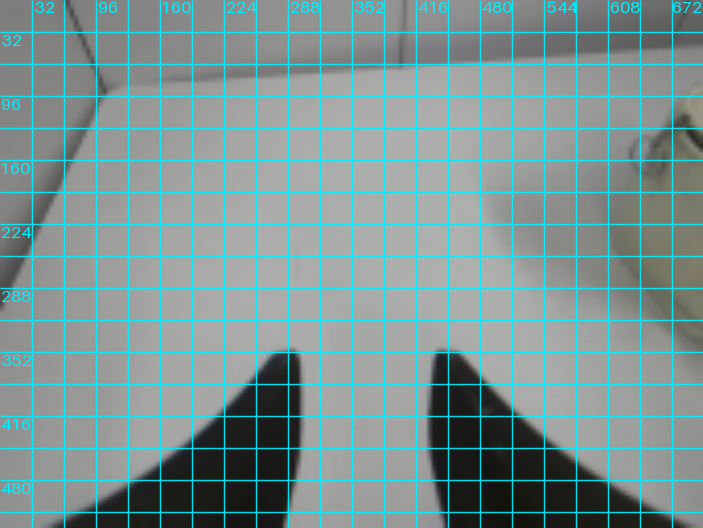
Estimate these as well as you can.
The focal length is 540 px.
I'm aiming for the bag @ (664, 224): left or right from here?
right
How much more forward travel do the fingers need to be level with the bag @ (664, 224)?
27.2 cm
